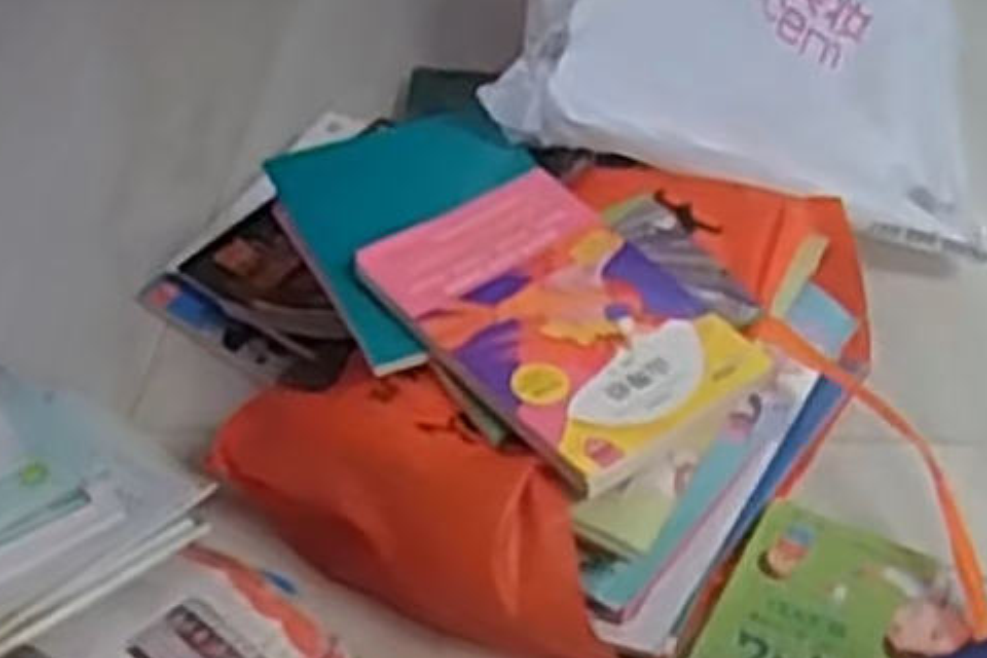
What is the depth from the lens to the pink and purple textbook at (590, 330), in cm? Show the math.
Edges: (439, 214), (685, 434)
Physical size parallel to the image plane ≈ 20.1 cm
Apparent size = sqrt((685 - 439)^2 + (434 - 214)^2) = 330 px
Focal length ≈ 1590 px
Depth = focal length * physical size / apparent size = 1590 * 20.1 / 330 = 96.8 cm
